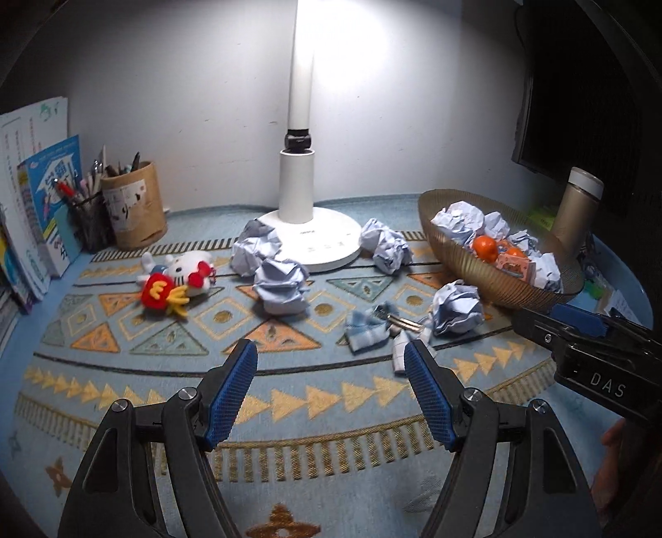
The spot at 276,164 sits 36.9 cm from the camera.
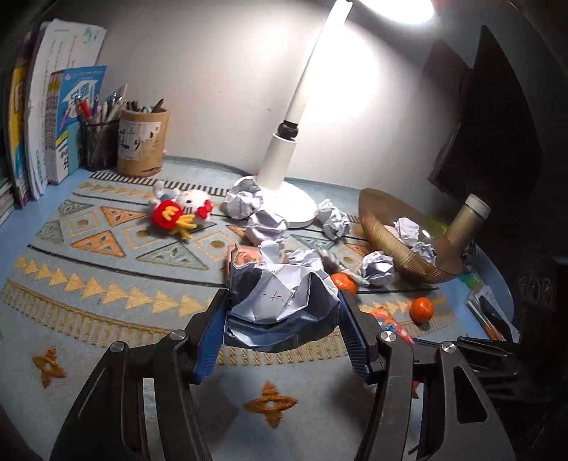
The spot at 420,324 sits 26.4 cm from the camera.
